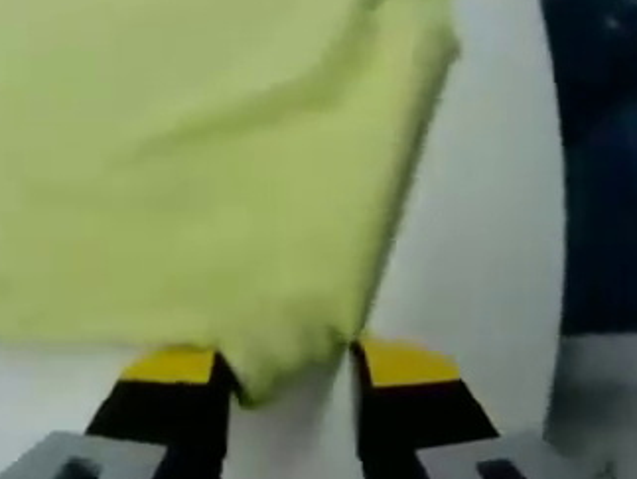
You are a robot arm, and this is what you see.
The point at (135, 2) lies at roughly 15 cm from the camera.
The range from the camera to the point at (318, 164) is 14 cm.
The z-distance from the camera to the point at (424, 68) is 15 cm.
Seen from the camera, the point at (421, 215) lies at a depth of 14 cm.
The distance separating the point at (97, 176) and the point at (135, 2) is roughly 9 cm.
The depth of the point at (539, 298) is 14 cm.
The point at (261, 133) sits 14 cm from the camera.
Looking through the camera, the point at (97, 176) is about 13 cm away.
